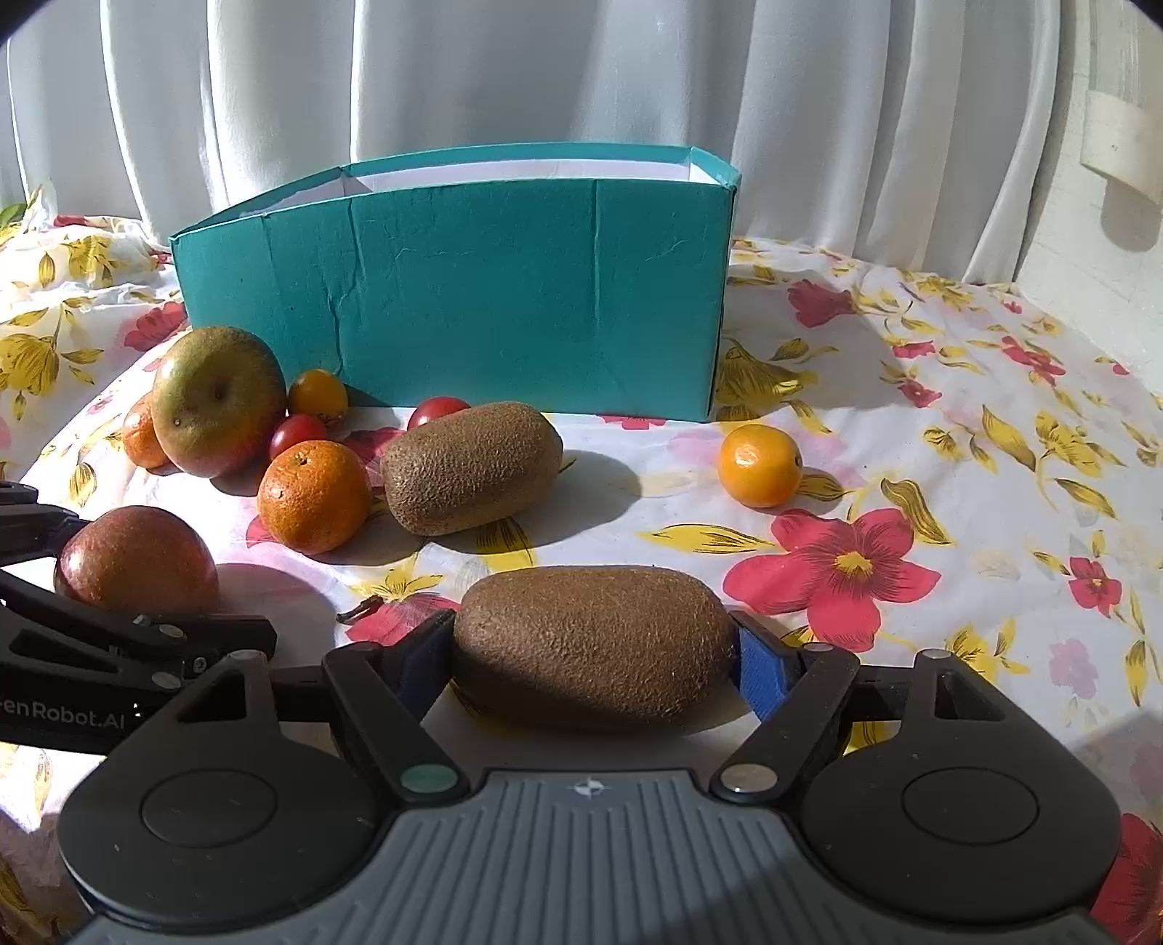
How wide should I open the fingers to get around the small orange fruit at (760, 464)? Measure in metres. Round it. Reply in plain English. It measures about 0.03 m.
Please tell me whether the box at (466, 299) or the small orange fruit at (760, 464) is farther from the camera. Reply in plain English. The box, I'd say.
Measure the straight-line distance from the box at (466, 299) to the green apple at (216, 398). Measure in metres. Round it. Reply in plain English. Approximately 0.12 m.
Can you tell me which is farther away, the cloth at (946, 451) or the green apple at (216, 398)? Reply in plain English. That would be the cloth.
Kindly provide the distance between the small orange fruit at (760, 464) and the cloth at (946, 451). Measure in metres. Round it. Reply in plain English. They're about 0.13 m apart.
